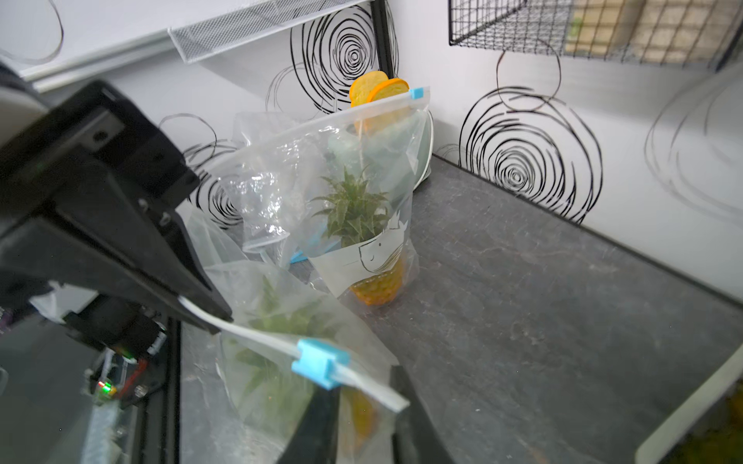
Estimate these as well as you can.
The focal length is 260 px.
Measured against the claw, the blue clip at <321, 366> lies left.
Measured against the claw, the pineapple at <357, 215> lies left.
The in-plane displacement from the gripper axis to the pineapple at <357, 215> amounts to 1.1 centimeters left and 4.3 centimeters down.
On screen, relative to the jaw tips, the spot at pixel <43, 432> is lower.
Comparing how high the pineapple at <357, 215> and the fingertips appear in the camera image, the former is higher.
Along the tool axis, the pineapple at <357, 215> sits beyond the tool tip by 24.1 centimeters.
